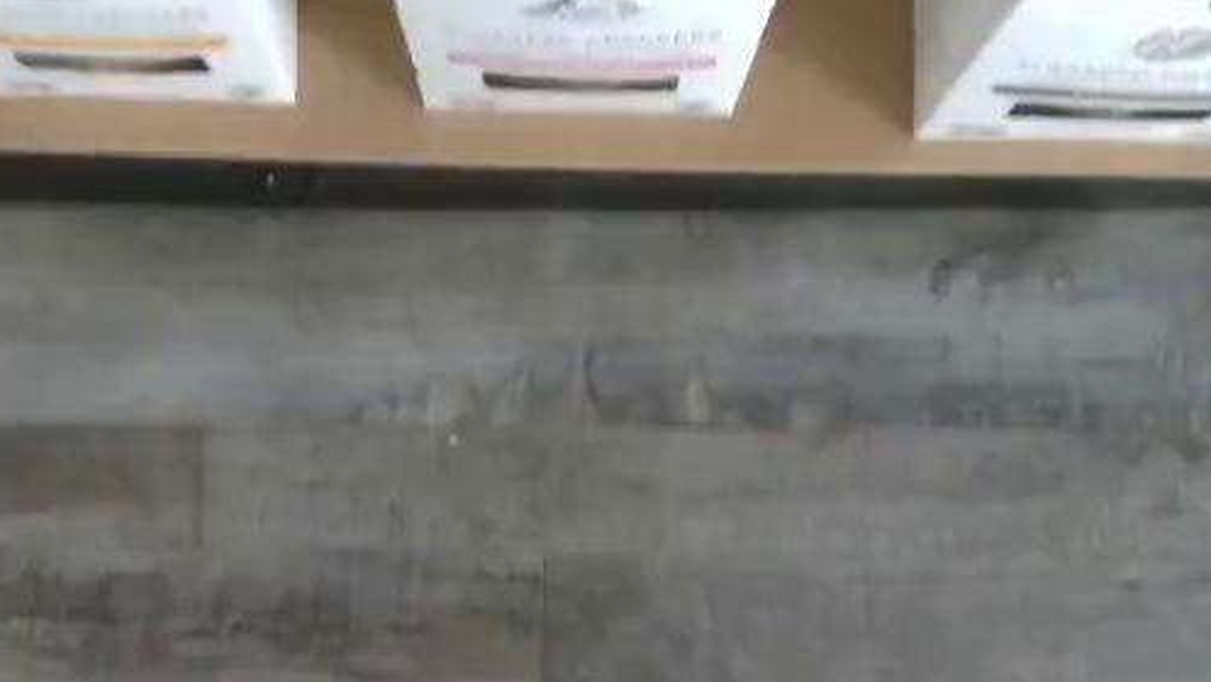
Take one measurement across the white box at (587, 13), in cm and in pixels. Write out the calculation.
Physical size: about 11.7 cm
Opposite edges: (400, 13), (768, 13)
Size in pixels = 768 - 400 = 368 px
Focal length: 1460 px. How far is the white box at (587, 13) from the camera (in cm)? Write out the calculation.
Distance from the camera = focal length * physical size / size in pixels = 1460 * 11.7 / 368 = 46.4 cm
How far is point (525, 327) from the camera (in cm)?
64.1
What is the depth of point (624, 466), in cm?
63.5
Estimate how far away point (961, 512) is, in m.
0.63
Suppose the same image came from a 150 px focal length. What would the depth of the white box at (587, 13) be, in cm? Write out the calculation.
Distance from the camera = focal length * physical size / size in pixels = 150 * 11.7 / 368 = 4.8 cm
